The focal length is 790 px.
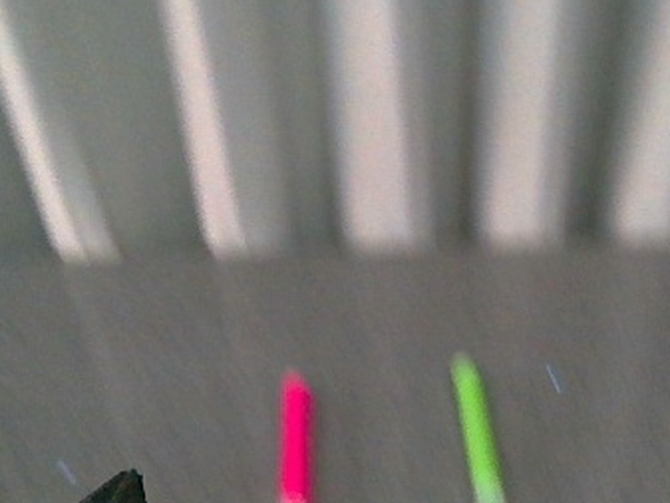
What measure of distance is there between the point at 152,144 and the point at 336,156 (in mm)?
147

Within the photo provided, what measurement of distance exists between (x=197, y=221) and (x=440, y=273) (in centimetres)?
20.6

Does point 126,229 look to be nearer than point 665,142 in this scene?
No

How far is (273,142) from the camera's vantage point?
0.63m

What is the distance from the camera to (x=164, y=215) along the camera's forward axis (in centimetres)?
67.6

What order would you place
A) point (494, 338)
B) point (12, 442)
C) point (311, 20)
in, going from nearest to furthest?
1. point (12, 442)
2. point (494, 338)
3. point (311, 20)

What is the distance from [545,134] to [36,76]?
1.189ft

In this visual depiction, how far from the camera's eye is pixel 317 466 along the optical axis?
1.470ft

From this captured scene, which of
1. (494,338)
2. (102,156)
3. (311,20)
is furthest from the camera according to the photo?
(102,156)

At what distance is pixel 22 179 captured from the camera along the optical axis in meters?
0.68

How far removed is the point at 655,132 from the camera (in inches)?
22.49

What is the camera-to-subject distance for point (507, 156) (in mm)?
602

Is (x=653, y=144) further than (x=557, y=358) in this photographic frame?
Yes

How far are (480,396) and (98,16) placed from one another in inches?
14.93

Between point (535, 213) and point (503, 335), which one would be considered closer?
point (503, 335)

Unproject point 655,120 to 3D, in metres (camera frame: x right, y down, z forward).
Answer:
(0.233, -0.095, 0.567)

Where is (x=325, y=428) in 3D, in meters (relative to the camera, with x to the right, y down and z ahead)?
(-0.006, 0.108, 0.476)

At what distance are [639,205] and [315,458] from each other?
333 millimetres

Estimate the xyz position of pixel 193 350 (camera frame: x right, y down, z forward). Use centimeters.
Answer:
(-9.8, 7.1, 56.2)

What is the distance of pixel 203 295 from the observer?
627mm

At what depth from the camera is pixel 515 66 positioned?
0.56 m

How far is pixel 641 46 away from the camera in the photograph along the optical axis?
21.91 inches

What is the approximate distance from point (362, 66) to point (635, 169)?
0.22m
